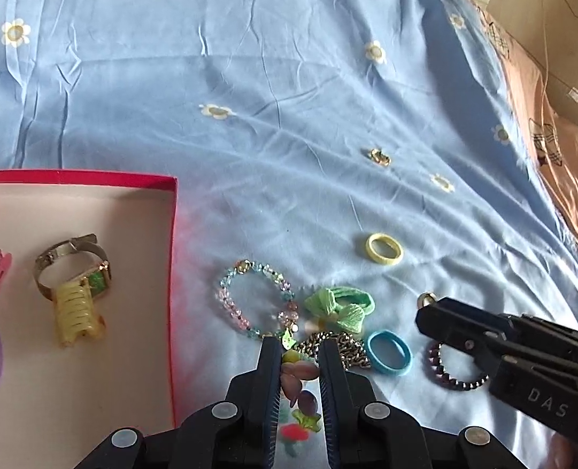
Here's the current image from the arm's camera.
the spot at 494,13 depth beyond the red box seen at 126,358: 697 mm
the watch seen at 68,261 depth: 208 mm
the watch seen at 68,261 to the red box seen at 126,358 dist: 93 mm
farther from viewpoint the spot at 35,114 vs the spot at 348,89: the spot at 348,89
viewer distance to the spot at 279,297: 241 mm
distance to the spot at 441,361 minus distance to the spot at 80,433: 92 mm
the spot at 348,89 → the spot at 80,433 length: 561 mm
